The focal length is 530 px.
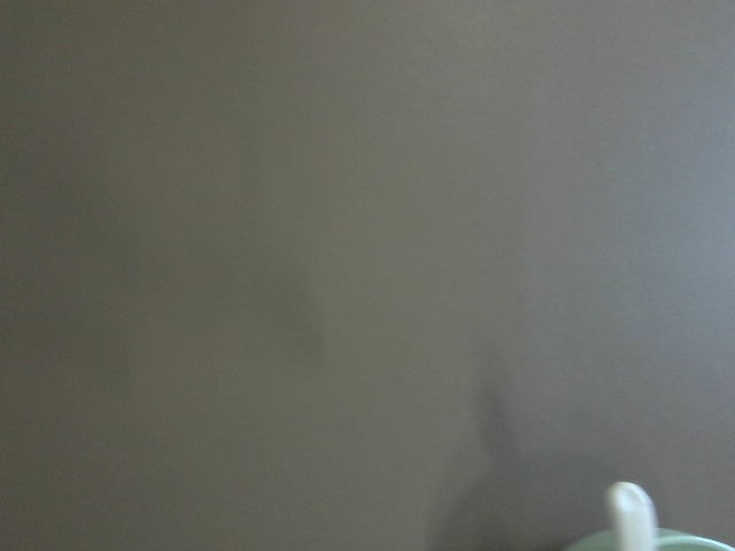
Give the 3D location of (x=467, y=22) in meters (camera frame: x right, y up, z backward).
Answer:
(0.053, 0.136, -0.283)

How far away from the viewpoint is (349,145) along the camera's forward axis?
0.876ft

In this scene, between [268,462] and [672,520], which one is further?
[672,520]

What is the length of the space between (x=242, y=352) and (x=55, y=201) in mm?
108

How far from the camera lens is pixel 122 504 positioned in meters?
0.239

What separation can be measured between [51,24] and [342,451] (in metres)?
0.240

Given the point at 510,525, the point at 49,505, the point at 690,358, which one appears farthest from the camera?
the point at 690,358

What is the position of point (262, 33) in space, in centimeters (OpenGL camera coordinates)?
(-5.2, 12.0, -26.2)

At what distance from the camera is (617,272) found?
0.290 metres

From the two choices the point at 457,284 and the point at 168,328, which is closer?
the point at 168,328

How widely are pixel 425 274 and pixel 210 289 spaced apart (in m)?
0.105

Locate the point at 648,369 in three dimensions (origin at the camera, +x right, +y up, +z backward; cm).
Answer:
(15.2, -4.9, -29.0)

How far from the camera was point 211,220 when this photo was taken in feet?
0.829

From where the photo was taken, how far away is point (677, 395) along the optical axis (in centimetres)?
29.2

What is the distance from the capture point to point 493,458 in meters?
0.271

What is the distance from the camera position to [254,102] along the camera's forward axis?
0.259 m

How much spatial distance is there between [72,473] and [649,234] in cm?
31.3

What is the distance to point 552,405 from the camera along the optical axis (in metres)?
0.279

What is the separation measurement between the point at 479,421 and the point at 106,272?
19.3cm

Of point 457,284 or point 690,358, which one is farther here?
point 690,358

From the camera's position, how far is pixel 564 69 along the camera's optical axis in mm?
292

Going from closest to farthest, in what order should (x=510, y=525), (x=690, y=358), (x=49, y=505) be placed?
1. (x=49, y=505)
2. (x=510, y=525)
3. (x=690, y=358)

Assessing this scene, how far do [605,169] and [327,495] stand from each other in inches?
8.85
